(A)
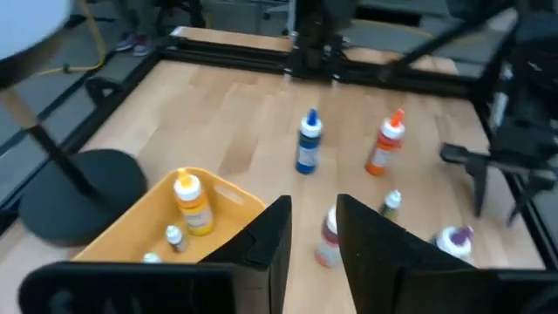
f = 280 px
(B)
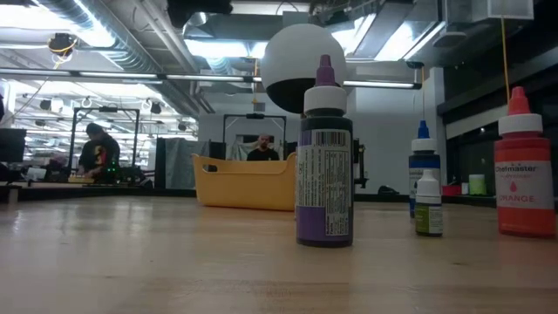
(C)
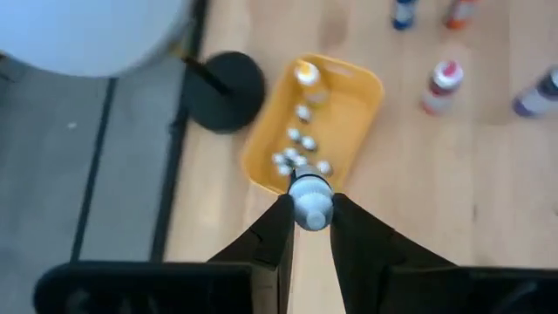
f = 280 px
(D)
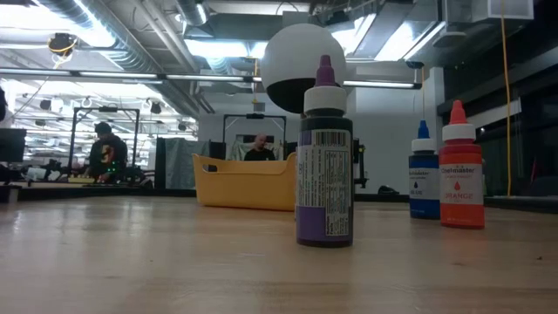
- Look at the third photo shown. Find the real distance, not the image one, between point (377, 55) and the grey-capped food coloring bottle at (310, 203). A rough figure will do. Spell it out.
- Four hundred thirty-five millimetres.
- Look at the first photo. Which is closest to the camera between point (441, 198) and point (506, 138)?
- Point (506, 138).
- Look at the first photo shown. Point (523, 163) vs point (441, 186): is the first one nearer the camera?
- Yes.
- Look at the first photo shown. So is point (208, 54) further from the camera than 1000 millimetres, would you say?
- No.
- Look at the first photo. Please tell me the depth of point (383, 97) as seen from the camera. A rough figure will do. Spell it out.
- Six hundred eleven millimetres.
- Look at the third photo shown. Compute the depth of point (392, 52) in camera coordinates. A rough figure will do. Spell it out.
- Four hundred fifty-six millimetres.
